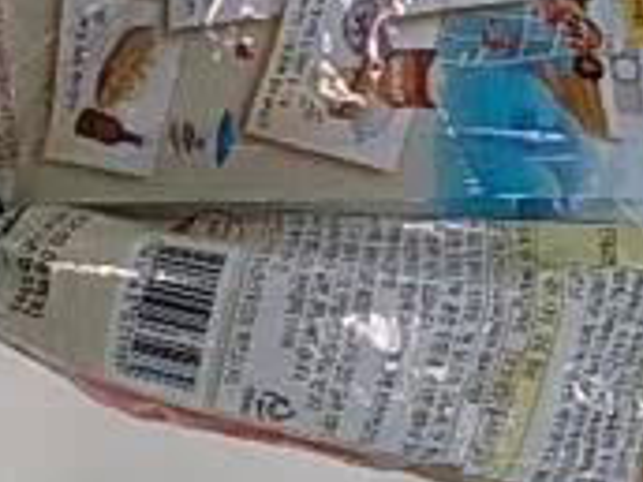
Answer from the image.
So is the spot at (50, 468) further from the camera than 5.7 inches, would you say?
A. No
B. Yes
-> B
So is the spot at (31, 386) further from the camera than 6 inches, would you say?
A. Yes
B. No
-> A
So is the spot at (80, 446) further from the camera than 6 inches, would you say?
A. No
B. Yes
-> B
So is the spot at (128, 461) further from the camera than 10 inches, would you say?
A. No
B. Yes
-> B
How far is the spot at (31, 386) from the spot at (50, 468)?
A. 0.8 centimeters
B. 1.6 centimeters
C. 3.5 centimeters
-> C
